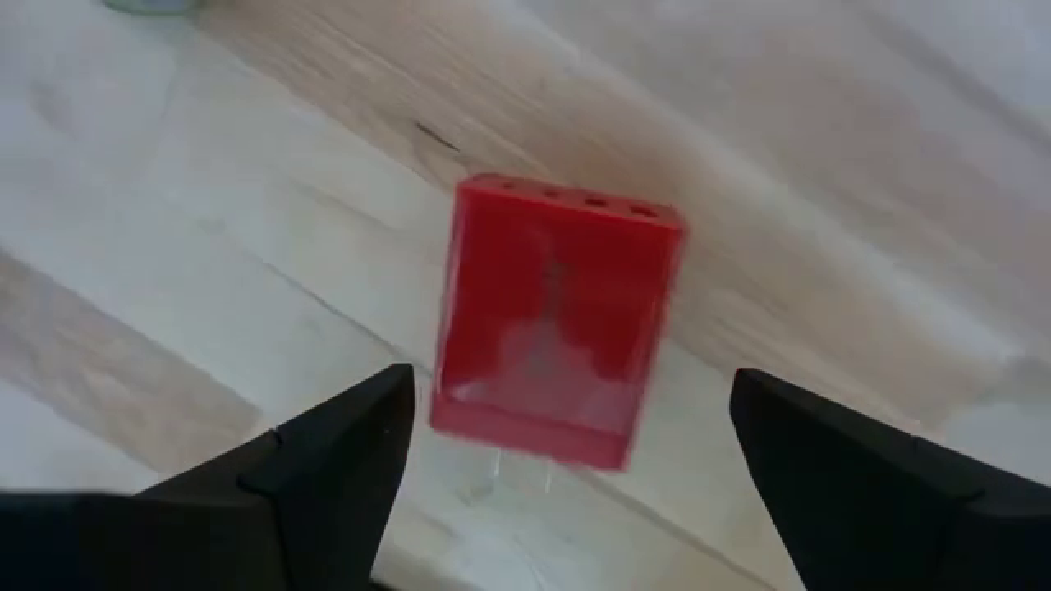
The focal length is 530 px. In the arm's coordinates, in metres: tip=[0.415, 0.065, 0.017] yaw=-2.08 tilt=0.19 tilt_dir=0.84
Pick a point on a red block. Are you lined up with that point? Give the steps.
Red block: pixel (550, 320)
Where the gripper would land: (578, 389)
Offset right in the image ~ -0.006 m
Offset up in the image ~ 0.015 m
Image right, in the arm's axes = (cos(yaw), sin(yaw)) = (cos(-2.08), sin(-2.08)) = (-0.487, -0.873)
Image up, in the arm's axes = (-sin(yaw), cos(yaw)) = (0.873, -0.487)
Move = offset right * image right + offset up * image up = -0.006 * (-0.487, -0.873) + 0.015 * (0.873, -0.487) = (0.016, -0.002) m
Goal = tip + move = (0.415, 0.065) + (0.016, -0.002) = (0.431, 0.063) m
Distance to move = sqrt(0.016**2 + (-0.002)**2) = 0.016 m
Lined up (within 0.02 m)? 0.016 < 0.02, so yes
